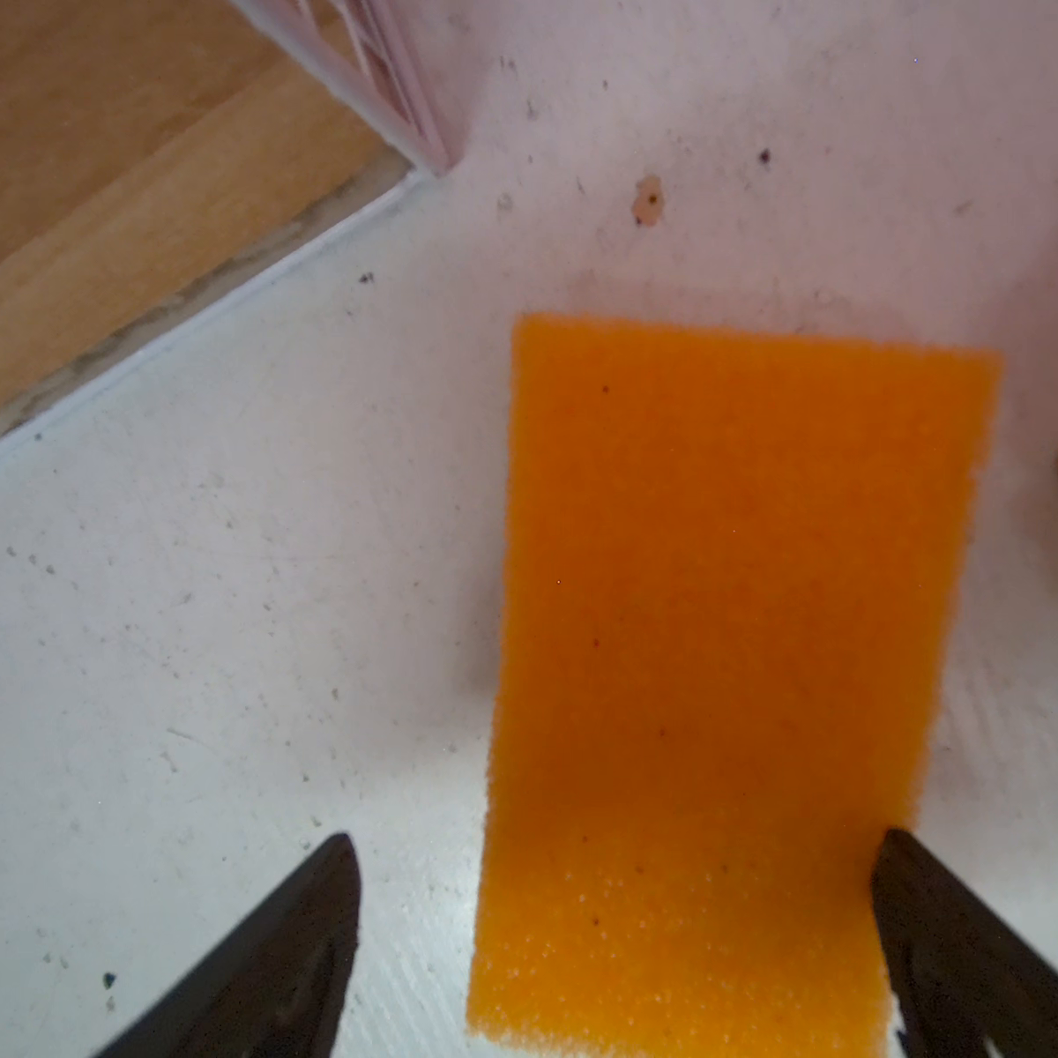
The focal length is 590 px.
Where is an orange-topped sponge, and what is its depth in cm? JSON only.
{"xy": [738, 516], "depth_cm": 9.4}
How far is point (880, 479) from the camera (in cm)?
9.2
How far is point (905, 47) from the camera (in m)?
0.097
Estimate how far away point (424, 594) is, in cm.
12.3
